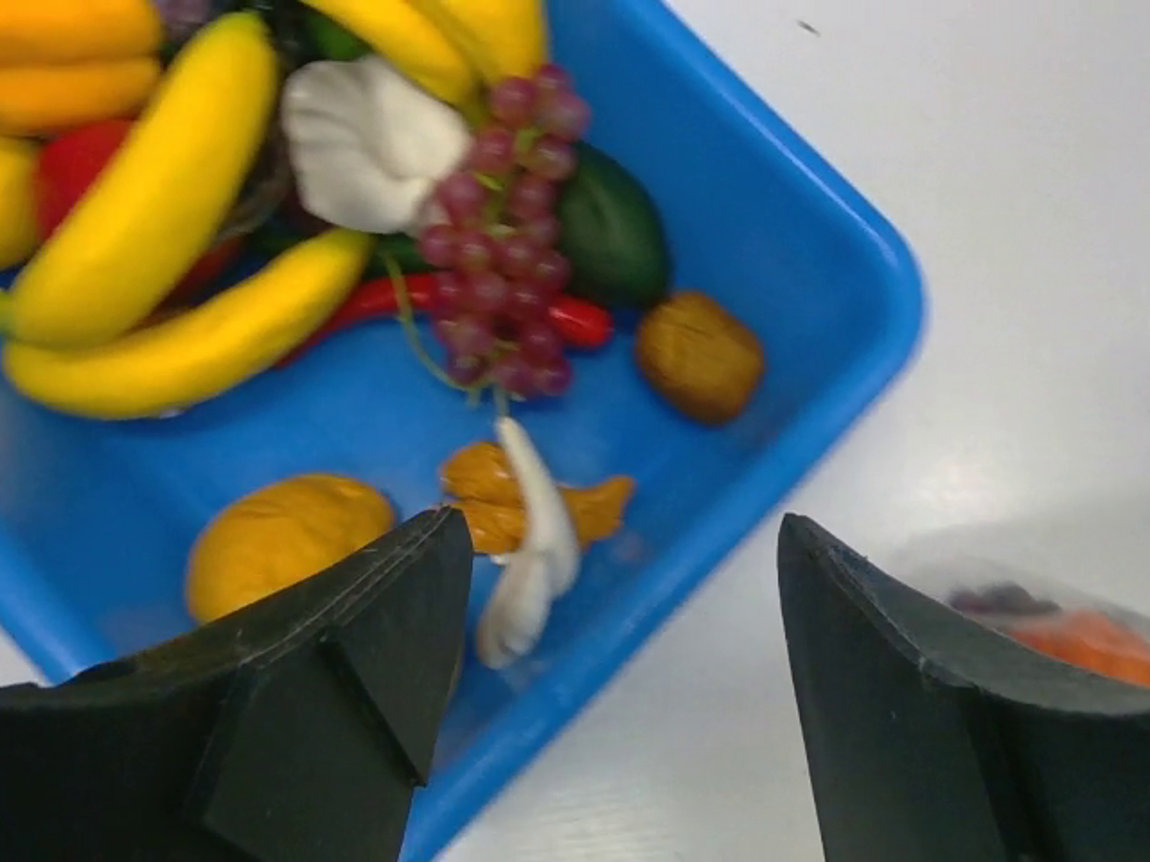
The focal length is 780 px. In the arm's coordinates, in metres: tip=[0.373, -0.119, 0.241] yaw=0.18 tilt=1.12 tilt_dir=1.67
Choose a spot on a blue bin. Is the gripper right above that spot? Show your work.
Blue bin: at (60, 503)
Spot straight below the gripper: (566, 577)
Gap right in the picture: about -0.184 m
Gap up in the picture: about 0.021 m
Picture right, in the arm's axes = (cos(yaw), sin(yaw)) = (cos(0.18), sin(0.18)) = (0.984, 0.179)
Picture up, in the arm's axes = (-sin(yaw), cos(yaw)) = (-0.179, 0.984)
Move = gap right * picture right + gap up * picture up = -0.184 * (0.984, 0.179) + 0.021 * (-0.179, 0.984) = (-0.185, -0.012) m
Target = tip + move = (0.373, -0.119) + (-0.185, -0.012) = (0.188, -0.131) m
Distance to move = sqrt((-0.185)^2 + (-0.012)^2) = 0.185 m
Lined up (within 0.02 m)? 0.185 >= 0.02, so no
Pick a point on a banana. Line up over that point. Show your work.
Banana: at (182, 360)
Spot straight below the gripper: (566, 577)
Gap right in the picture: about -0.157 m
Gap up in the picture: about 0.082 m
Picture right, in the arm's axes = (cos(yaw), sin(yaw)) = (cos(0.18), sin(0.18)) = (0.984, 0.179)
Picture up, in the arm's axes = (-sin(yaw), cos(yaw)) = (-0.179, 0.984)
Move = gap right * picture right + gap up * picture up = -0.157 * (0.984, 0.179) + 0.082 * (-0.179, 0.984) = (-0.169, 0.053) m
Target = tip + move = (0.373, -0.119) + (-0.169, 0.053) = (0.204, -0.066) m
Distance to move = sqrt((-0.169)^2 + 0.053^2) = 0.177 m
Lined up already (within 0.02 m)? 0.177 >= 0.02, so no
